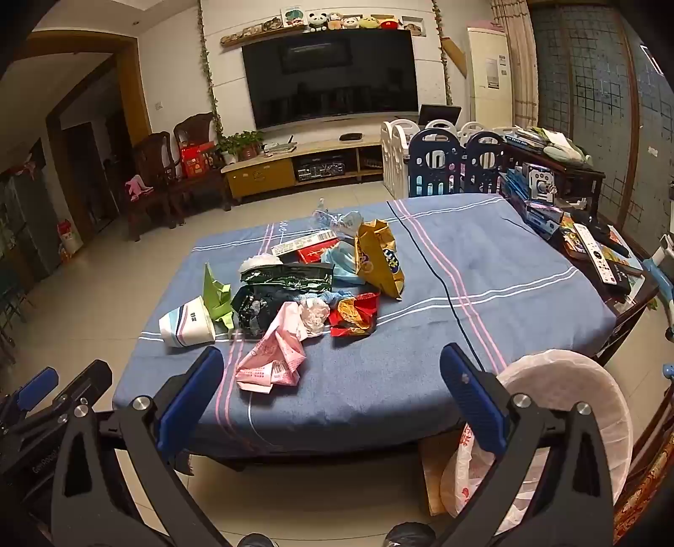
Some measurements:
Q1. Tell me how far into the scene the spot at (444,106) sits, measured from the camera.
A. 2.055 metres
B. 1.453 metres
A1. A.

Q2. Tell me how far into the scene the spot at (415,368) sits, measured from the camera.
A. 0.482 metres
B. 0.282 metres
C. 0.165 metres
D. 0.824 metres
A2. B.

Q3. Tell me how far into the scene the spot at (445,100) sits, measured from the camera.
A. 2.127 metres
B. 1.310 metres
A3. A.

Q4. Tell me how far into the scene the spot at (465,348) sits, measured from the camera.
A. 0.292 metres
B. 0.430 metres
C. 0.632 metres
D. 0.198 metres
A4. A.

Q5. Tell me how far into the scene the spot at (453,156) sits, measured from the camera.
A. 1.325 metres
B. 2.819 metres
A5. A.

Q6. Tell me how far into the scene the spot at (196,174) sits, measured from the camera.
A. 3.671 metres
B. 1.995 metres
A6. B.

